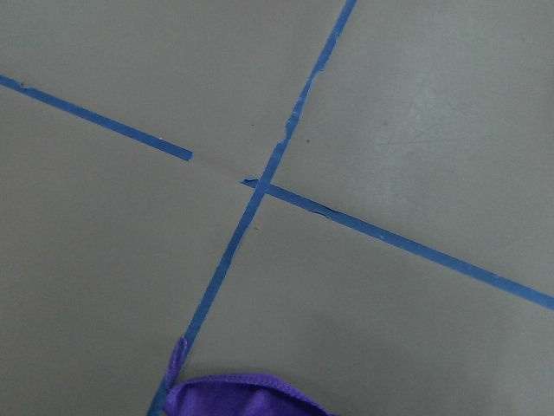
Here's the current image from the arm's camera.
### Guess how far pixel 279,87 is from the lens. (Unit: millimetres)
391 millimetres or so.

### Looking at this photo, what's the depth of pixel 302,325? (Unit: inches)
About 12.9 inches from the camera.

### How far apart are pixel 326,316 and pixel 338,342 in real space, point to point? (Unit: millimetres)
22 millimetres

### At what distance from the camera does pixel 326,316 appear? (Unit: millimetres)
About 329 millimetres.

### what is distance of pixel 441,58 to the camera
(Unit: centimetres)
I'd say 39.3 centimetres.

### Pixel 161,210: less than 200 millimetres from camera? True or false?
false

